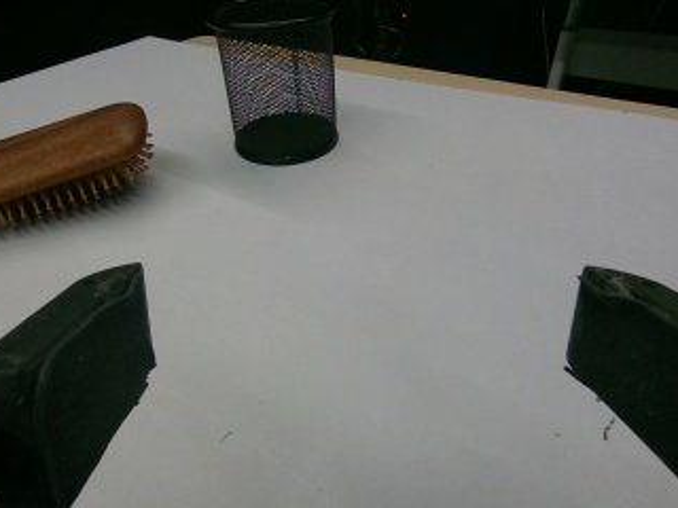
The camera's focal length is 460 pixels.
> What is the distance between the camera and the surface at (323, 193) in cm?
30.5 cm
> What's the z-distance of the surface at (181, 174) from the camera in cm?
33.2 cm
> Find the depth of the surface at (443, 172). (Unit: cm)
32.2 cm
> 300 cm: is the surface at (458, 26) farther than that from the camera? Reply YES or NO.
NO
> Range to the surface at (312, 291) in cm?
23.5 cm
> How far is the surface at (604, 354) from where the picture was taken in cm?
8.3 cm
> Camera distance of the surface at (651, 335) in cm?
7.3 cm
